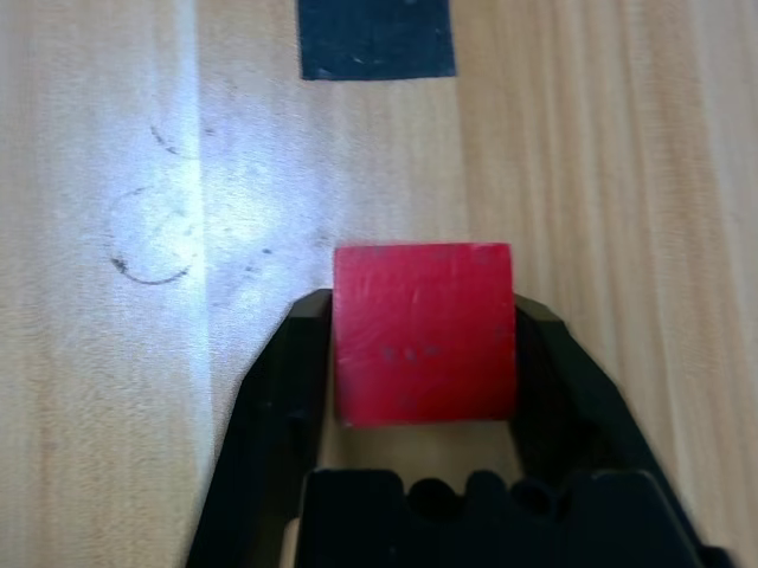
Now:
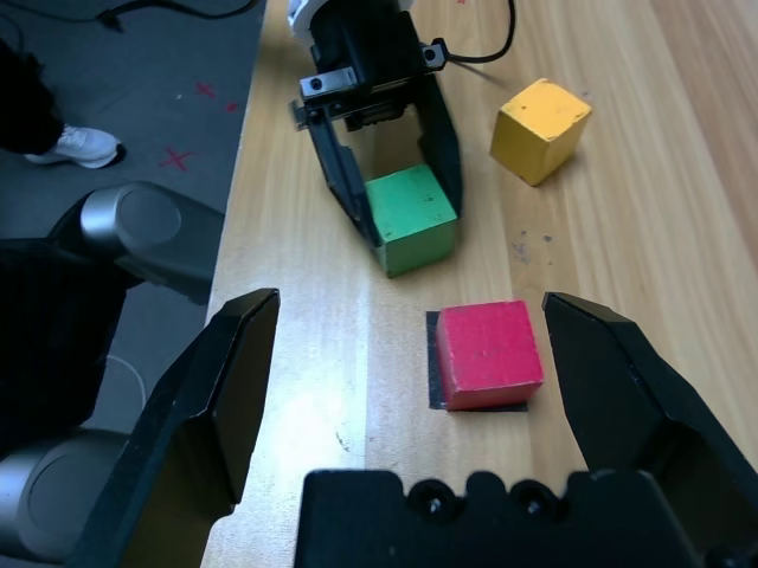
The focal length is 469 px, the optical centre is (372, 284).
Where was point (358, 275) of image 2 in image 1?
out of view
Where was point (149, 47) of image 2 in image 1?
out of view
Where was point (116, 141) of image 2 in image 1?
out of view
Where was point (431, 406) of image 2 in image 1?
[304, 75]
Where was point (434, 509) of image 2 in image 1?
on the gripper
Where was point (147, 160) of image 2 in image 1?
out of view
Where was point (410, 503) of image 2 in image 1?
on the gripper
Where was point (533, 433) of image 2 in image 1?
[457, 107]
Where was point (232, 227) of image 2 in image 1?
out of view
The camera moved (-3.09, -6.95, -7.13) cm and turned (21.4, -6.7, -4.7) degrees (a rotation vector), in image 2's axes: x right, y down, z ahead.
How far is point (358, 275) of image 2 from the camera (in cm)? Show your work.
In image 1: out of view, so can't triangulate
Depth by eye ≈ 27.3 cm
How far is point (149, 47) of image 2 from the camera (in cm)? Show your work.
In image 1: out of view, so can't triangulate
Depth by eye ≈ 141.5 cm
